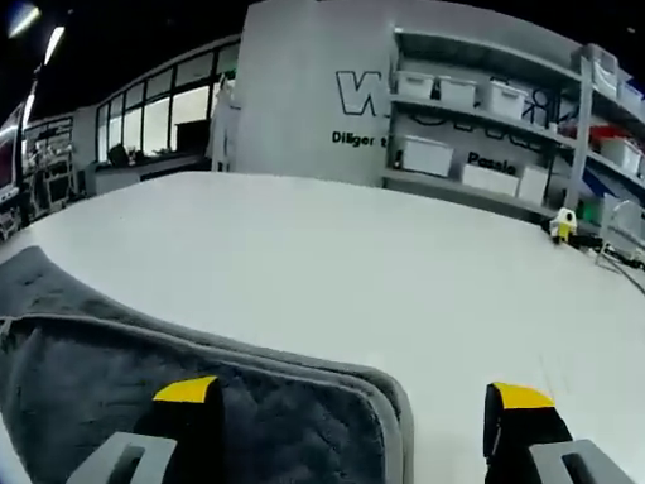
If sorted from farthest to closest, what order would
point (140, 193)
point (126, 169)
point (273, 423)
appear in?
point (126, 169)
point (140, 193)
point (273, 423)

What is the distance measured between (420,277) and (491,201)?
228.5 cm

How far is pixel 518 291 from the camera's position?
10.41 inches

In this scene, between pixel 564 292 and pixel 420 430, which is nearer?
pixel 420 430

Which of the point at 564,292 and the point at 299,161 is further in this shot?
the point at 299,161

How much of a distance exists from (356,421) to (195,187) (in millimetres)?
782

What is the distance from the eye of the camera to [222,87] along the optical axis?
2.313 m

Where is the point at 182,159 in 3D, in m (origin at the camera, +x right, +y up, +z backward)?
(-1.393, 0.827, -2.306)

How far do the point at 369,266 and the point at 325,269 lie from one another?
0.176ft

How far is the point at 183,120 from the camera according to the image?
3.723 meters

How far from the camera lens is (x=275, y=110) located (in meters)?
2.514

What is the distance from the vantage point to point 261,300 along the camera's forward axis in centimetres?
23.3

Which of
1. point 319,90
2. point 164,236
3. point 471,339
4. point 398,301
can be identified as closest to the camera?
point 471,339

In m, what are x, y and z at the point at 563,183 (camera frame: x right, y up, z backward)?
(2.109, 0.587, -1.620)

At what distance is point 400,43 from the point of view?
5.439ft

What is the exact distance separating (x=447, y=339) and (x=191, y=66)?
4.982m

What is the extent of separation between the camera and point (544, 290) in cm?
26.7

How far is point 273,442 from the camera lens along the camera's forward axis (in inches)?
3.88

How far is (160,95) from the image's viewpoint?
12.419ft

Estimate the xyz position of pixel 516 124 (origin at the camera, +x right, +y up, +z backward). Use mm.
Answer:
(1263, 830, -1317)

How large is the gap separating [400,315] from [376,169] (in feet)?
7.801

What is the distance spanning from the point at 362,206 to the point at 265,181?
38.0cm

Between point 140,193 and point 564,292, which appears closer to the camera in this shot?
point 564,292
